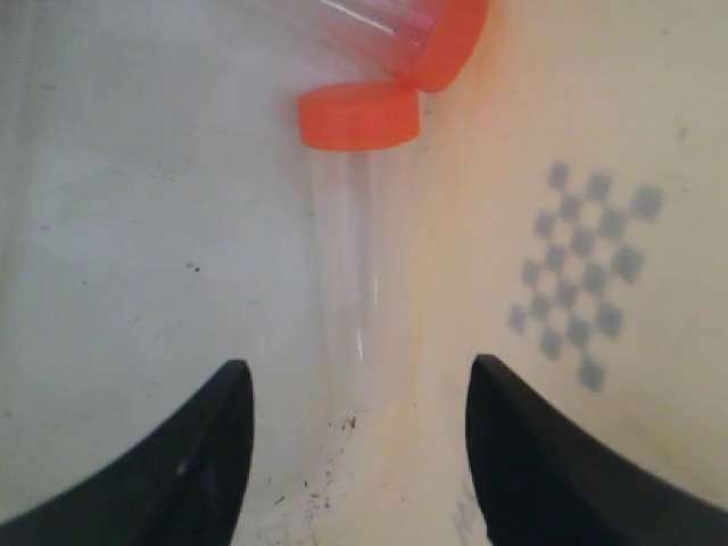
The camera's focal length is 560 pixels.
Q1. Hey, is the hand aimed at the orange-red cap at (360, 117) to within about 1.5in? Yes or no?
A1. no

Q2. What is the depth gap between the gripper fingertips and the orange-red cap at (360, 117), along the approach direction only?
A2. 6.7cm ahead.

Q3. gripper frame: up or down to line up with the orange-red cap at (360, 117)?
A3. Go up.

